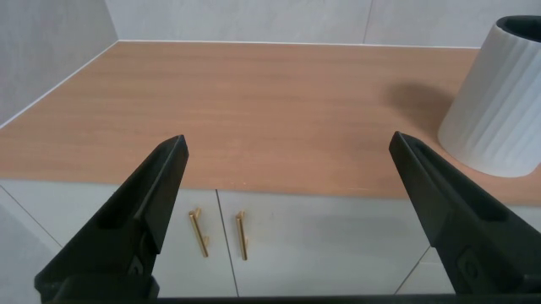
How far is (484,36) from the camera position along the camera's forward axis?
0.813m

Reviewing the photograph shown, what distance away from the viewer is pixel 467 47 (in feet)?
2.751

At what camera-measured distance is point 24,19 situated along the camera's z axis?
57.4cm

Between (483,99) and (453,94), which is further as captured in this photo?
(453,94)

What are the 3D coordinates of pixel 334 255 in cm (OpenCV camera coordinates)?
(13.7, 21.0, 58.1)

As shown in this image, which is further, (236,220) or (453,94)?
(453,94)

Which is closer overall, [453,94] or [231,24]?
[453,94]

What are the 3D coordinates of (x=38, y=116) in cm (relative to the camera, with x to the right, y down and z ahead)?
(-46.6, -8.0, 55.7)

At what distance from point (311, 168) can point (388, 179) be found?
11.7cm

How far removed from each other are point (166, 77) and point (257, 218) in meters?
0.433

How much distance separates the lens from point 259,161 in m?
0.449

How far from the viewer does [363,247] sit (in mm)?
547

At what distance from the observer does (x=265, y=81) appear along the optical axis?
671 mm

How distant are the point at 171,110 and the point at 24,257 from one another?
0.463 meters

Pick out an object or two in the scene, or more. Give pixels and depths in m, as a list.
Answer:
- holder (499,101): 0.378 m

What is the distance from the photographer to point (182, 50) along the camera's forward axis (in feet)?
2.724

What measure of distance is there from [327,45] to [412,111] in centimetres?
40.7

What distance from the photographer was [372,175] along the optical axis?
429 mm
